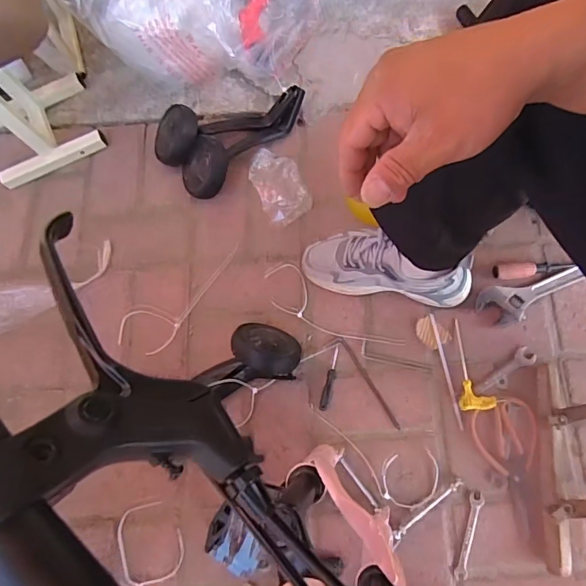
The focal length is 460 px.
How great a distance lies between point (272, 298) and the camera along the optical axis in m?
0.789

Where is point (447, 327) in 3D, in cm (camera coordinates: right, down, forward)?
(26.0, 5.8, 74.8)

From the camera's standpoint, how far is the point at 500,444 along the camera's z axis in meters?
0.675

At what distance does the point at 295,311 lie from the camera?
0.778 metres

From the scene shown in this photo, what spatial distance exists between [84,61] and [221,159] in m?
0.403

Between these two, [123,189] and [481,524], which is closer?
[481,524]

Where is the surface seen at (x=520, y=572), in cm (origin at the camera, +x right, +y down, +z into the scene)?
(32.4, 39.6, 62.6)

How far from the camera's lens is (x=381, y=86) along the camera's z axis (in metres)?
0.281

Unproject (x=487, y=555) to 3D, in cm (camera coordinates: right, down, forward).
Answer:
(28.2, 37.9, 64.1)

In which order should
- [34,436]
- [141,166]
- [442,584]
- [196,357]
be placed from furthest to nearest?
[141,166] → [196,357] → [442,584] → [34,436]

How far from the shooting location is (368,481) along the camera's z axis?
68.7 centimetres

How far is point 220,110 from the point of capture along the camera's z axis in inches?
35.84

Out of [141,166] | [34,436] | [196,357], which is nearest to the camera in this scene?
[34,436]

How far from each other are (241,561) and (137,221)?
579 mm

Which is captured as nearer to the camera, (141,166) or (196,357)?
(196,357)

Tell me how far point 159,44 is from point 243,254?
36.8 centimetres

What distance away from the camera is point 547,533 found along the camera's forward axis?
2.038 ft

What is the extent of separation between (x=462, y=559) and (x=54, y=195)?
92.3 centimetres

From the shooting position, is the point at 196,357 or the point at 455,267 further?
the point at 196,357

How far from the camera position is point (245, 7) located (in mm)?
793

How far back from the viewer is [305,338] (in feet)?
2.506

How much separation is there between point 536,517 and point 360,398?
0.303 m

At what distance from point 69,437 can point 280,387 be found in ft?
1.970
